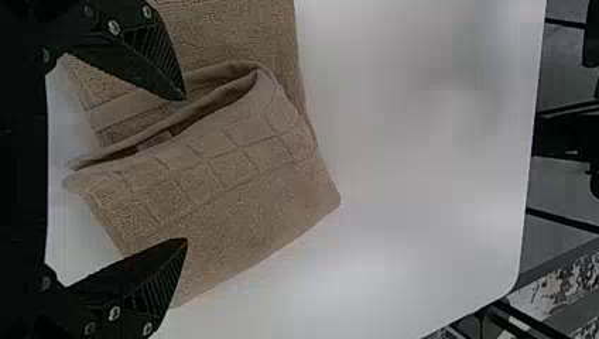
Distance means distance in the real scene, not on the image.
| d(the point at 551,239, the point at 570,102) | 999 millimetres |
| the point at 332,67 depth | 315 millimetres |
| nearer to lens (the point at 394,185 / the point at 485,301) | the point at 394,185 |
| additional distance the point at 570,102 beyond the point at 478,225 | 1559 millimetres |
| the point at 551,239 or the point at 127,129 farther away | the point at 551,239 |
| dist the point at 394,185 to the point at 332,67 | 163 millimetres |
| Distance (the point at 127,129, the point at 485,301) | 573 millimetres |
